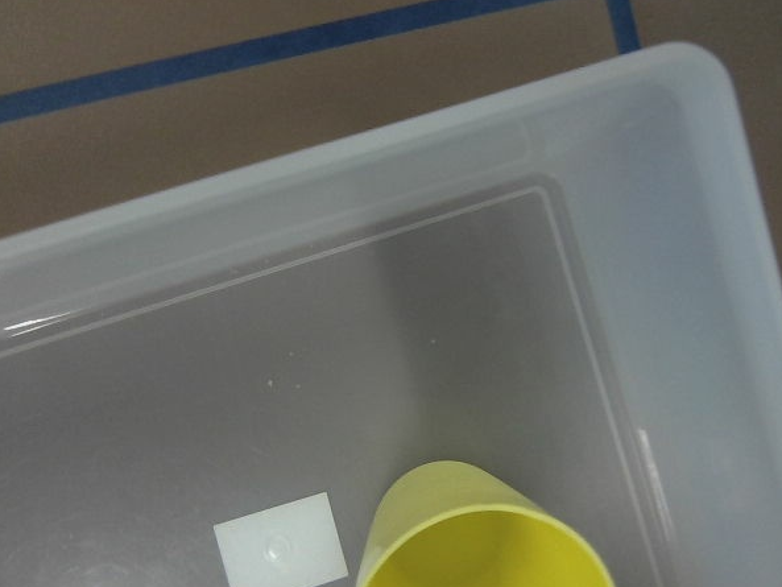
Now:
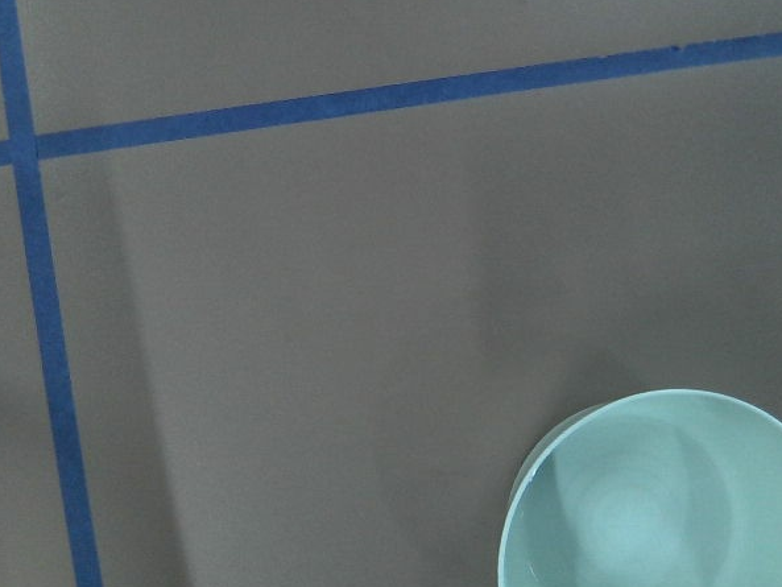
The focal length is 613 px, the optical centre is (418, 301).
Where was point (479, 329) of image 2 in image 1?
out of view
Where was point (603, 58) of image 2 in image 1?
out of view
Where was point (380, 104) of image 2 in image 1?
out of view
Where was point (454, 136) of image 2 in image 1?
out of view
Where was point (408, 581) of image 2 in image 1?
out of view
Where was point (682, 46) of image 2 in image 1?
out of view
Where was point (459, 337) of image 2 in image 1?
out of view
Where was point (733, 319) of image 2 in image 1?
out of view
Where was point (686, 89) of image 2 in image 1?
out of view
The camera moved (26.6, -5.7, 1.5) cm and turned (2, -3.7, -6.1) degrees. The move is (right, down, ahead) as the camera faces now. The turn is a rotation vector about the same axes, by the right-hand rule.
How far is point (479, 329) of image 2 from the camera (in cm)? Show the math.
Same point in image 1: out of view, so can't triangulate
Estimated depth: about 24.4 cm
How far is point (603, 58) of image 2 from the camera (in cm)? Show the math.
Same point in image 1: out of view, so can't triangulate
Estimated depth: about 24.9 cm
